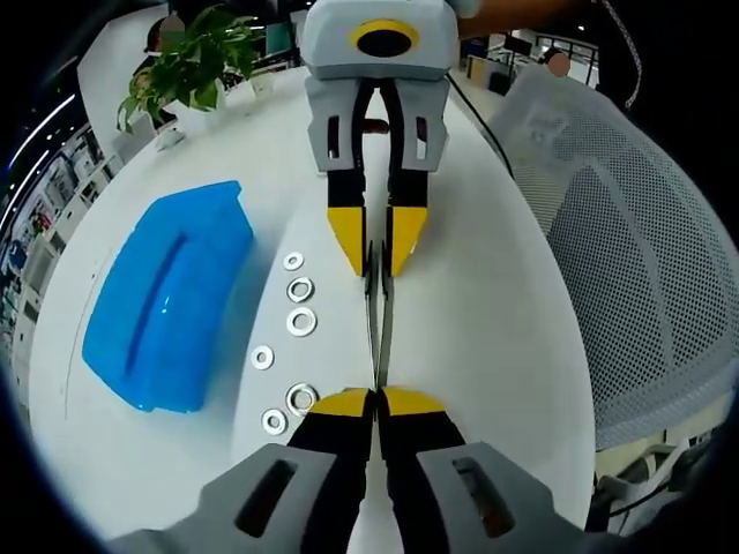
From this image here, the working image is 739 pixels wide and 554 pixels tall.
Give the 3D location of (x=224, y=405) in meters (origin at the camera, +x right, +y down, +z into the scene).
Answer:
(-0.093, 0.079, 0.115)

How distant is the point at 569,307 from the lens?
144 millimetres

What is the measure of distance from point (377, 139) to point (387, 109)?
179 millimetres

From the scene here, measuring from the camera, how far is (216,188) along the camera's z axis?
15.3 centimetres

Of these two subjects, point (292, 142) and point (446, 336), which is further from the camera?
point (292, 142)

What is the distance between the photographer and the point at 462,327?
14.3cm

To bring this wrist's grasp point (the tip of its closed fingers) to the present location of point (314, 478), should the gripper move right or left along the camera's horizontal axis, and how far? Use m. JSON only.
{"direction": "left", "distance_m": 0.018}

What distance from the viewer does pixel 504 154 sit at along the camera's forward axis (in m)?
0.274

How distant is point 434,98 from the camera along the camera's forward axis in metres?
0.111

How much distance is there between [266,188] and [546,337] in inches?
11.43

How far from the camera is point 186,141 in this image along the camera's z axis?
0.414m

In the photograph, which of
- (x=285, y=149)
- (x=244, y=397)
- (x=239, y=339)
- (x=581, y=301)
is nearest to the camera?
(x=244, y=397)

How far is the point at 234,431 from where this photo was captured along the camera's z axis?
4.19 inches

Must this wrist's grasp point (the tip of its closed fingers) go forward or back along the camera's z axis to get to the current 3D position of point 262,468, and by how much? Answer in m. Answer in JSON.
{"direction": "back", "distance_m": 0.072}

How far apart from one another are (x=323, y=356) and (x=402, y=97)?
158mm

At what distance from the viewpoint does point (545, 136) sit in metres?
0.220

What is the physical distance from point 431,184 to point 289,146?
0.692 ft

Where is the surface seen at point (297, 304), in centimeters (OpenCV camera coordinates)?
(-5.2, 1.7, 15.6)

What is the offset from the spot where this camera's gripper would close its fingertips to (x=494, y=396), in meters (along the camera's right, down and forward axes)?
(0.066, 0.010, 0.002)

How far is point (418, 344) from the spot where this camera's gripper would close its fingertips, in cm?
3.7

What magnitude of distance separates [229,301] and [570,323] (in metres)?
0.255

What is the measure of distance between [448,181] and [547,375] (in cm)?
19.8

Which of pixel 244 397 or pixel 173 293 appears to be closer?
pixel 173 293

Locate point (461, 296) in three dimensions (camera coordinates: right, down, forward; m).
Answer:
(0.057, 0.012, 0.155)

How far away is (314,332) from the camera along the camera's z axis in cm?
14.4

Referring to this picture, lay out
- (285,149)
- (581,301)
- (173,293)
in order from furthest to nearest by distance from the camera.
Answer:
(285,149), (581,301), (173,293)

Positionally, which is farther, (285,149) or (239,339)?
(285,149)
